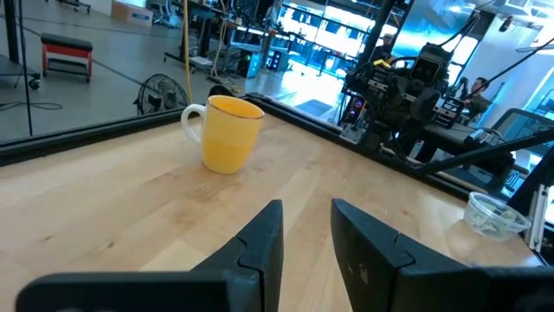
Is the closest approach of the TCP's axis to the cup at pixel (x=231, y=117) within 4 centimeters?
No.

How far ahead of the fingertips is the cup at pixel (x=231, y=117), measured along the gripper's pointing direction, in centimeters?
28.4 centimeters.

